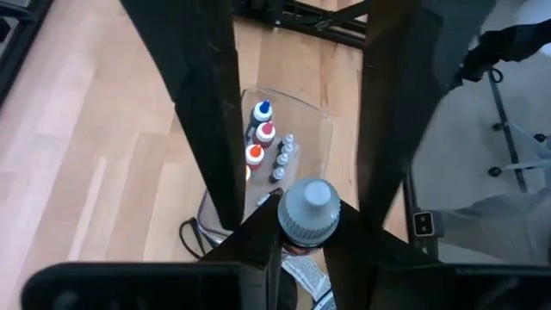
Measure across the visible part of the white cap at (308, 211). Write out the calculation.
Actual span ≈ 1.8 cm
Edge pixels: (287, 190), (331, 234)
Apparent span = √((331 − 287)² + (234 − 190)²) = 62 px
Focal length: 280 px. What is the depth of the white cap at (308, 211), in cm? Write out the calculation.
Distance from the camera = focal length × actual span ÷ apparent span = 280 × 1.8 ÷ 62 = 8.1 cm
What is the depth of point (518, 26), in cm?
61.2
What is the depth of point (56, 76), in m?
0.457
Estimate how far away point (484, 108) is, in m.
2.057
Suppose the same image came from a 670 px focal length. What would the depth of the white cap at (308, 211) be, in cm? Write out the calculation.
Distance from the camera = focal length × actual span ÷ apparent span = 670 × 1.8 ÷ 62 = 19.5 cm
